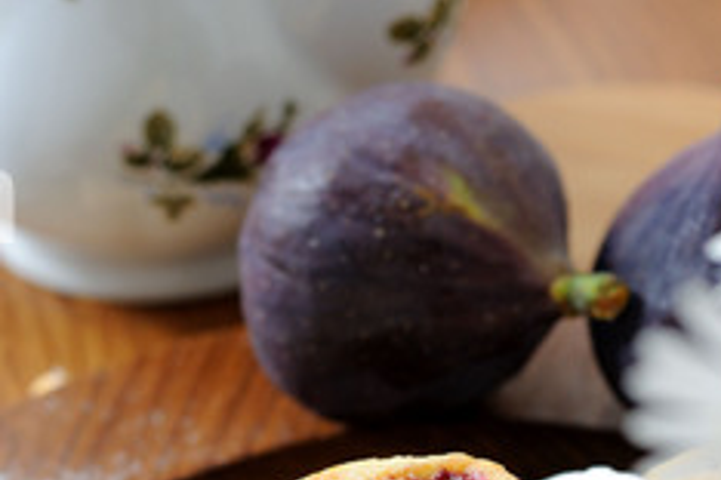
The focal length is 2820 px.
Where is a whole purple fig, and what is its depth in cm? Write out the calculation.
Position in the image: (408, 253)
Endpoints: (251, 336), (559, 176)
Apparent size = sqrt((559 - 251)^2 + (336 - 176)^2) = 347 px
Physical size: about 6.7 cm
Distance from the camera = focal length * physical size / apparent size = 2820 * 6.7 / 347 = 54.4 cm
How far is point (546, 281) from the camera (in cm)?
54.2
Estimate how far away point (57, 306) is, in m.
0.64
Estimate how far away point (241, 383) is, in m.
0.58
